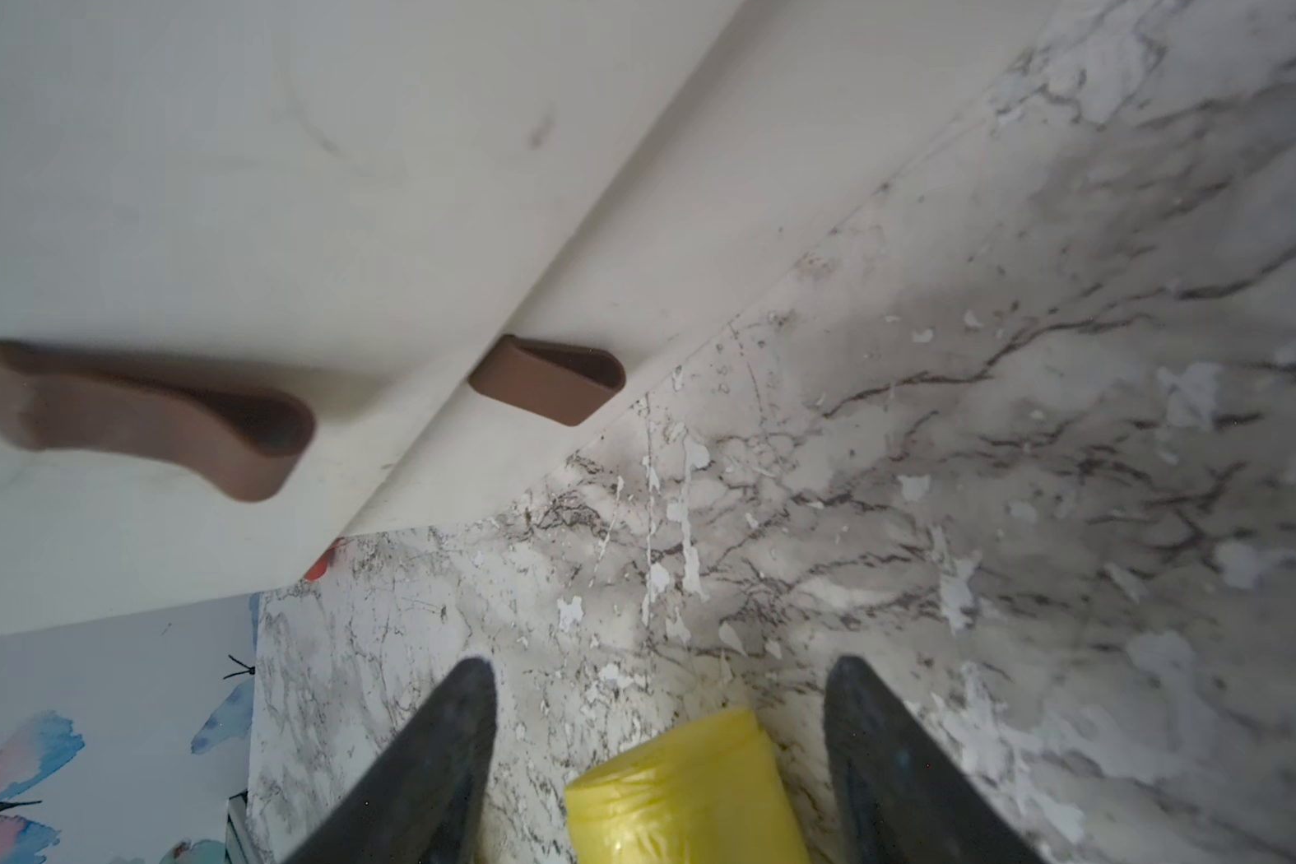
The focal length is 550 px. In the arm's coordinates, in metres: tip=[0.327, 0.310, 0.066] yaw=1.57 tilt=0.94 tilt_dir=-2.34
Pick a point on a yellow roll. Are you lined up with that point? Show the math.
Yellow roll: pixel (680, 807)
Spot straight below the gripper: (814, 623)
Gap right in the image ≈ -0.013 m
Gap up in the image ≈ -0.030 m
Image right, in the arm's axes = (cos(yaw), sin(yaw)) = (cos(1.57), sin(1.57)) = (0.001, 1.000)
Image up, in the arm's axes = (-sin(yaw), cos(yaw)) = (-1.000, 0.001)
Move = gap right × image right + gap up × image up = -0.013 × (0.001, 1.000) + (-0.030) × (-1.000, 0.001) = (0.030, -0.013) m
New position = tip + move = (0.327, 0.310) + (0.030, -0.013) = (0.357, 0.297) m
Distance to move = √(0.030² + (-0.013)²) = 0.033 m
Lined up (within 0.02 m)? 0.033 ≥ 0.02, so no
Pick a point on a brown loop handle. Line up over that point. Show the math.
Brown loop handle: pixel (66, 399)
Spot straight below the gripper: (814, 623)
Gap right in the image ≈ -0.039 m
Gap up in the image ≈ 0.044 m
Image right, in the arm's axes = (cos(yaw), sin(yaw)) = (cos(1.57), sin(1.57)) = (0.001, 1.000)
Image up, in the arm's axes = (-sin(yaw), cos(yaw)) = (-1.000, 0.001)
Move = gap right × image right + gap up × image up = -0.039 × (0.001, 1.000) + 0.044 × (-1.000, 0.001) = (-0.044, -0.039) m
New position = tip + move = (0.327, 0.310) + (-0.044, -0.039) = (0.283, 0.271) m
Distance to move = √((-0.044)² + (-0.039)²) = 0.059 m
Lined up already (within 0.02 m)? 0.059 ≥ 0.02, so no
